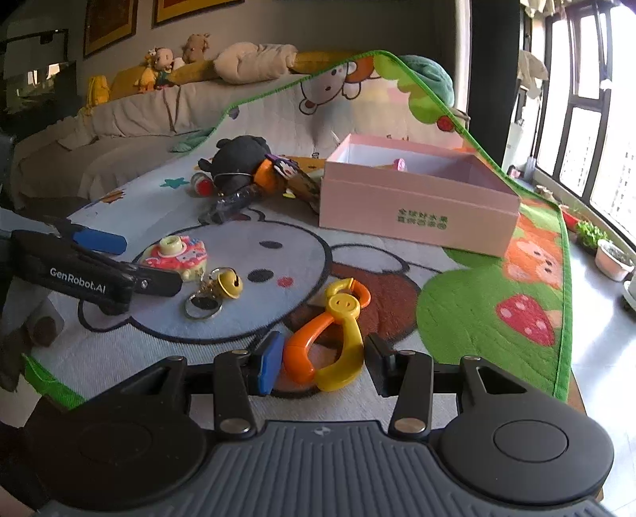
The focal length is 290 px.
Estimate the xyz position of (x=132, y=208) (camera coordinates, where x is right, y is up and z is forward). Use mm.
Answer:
(-250, 78, 327)

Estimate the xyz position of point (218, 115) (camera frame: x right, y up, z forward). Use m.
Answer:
(-0.531, 0.778, 1.307)

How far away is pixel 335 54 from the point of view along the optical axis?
110.2cm

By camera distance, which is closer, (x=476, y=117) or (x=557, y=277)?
(x=557, y=277)

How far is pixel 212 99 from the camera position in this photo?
4.177 ft

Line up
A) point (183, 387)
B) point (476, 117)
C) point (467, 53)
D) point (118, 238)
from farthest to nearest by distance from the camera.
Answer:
1. point (476, 117)
2. point (467, 53)
3. point (118, 238)
4. point (183, 387)

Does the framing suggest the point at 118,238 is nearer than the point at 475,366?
No

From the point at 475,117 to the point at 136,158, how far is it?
141.0cm

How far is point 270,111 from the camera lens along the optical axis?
0.832 m

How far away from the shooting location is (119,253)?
0.800 ft

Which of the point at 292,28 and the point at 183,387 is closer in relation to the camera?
the point at 183,387

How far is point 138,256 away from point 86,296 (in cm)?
13.9

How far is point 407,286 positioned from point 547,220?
1.167 ft

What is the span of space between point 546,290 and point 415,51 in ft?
4.706

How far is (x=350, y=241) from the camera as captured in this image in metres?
0.282

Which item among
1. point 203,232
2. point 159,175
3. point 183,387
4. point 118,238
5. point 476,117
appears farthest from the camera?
point 476,117

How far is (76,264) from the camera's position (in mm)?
113

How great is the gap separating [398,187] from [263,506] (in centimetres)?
26.2

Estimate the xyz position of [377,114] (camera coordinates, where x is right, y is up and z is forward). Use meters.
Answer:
(0.137, 0.385, 0.663)

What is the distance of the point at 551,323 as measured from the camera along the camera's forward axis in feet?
0.638

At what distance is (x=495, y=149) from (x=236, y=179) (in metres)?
1.242

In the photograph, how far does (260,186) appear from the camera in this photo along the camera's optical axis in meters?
0.339

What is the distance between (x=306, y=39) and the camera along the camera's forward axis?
1.216 meters
